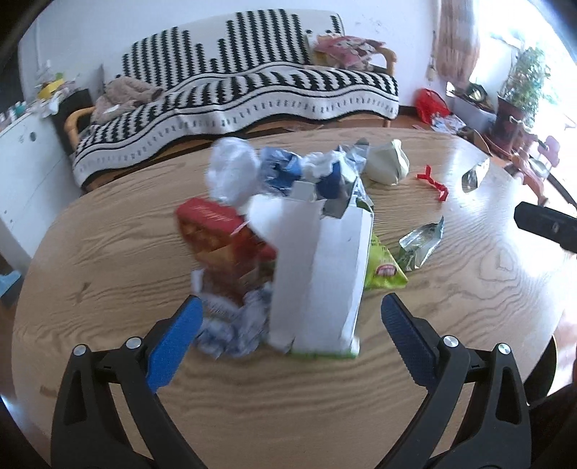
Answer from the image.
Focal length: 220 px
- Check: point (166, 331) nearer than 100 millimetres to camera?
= yes
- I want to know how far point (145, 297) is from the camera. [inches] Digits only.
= 7.8
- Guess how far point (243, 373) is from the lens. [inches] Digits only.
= 6.0
